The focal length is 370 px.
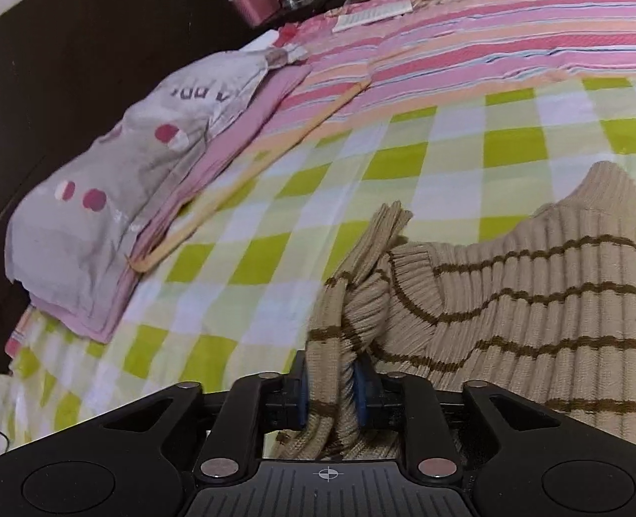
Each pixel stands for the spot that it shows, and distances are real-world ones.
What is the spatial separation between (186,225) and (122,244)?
91mm

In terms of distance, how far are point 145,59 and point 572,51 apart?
99.6 centimetres

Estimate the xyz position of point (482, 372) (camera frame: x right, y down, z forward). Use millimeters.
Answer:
(66, 46, 135)

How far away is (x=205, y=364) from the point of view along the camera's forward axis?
29.0cm

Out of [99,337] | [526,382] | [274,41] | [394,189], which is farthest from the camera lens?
[274,41]

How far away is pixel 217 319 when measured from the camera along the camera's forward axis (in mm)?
319

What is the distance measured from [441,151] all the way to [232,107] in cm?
42.5

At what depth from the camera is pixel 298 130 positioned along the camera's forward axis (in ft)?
1.76

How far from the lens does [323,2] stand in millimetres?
1094

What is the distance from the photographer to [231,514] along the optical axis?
4.6cm

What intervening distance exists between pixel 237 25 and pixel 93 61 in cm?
57.8

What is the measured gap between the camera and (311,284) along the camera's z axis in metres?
0.28

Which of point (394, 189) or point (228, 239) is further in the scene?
point (228, 239)

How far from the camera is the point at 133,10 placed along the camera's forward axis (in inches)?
32.08

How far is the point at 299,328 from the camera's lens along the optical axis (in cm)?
26.1

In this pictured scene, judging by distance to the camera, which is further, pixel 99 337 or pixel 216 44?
pixel 216 44

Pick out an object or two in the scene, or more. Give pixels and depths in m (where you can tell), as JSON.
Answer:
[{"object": "beige ribbed sweater", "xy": [529, 303], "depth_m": 0.139}, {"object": "green-checked bed cover", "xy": [429, 164], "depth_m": 0.318}, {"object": "dark headboard", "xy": [31, 89]}, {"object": "grey spotted pillow", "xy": [130, 184], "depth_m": 0.476}, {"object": "pink striped blanket", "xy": [529, 34], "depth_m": 0.409}]

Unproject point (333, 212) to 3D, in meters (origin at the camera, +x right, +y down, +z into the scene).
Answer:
(0.014, -0.041, 0.331)
